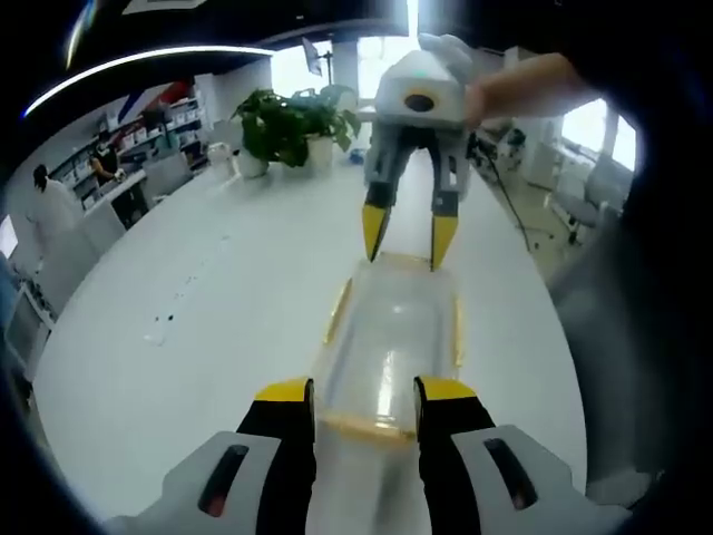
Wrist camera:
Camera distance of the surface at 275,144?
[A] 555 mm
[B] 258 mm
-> A
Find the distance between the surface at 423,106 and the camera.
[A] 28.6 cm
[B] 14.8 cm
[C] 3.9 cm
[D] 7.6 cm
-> B
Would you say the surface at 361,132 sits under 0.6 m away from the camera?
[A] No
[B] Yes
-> A
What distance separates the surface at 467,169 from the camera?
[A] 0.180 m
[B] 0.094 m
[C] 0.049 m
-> A
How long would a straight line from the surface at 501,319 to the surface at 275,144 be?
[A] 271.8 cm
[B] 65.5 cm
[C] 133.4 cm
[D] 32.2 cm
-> B
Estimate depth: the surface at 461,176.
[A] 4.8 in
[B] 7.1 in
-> B
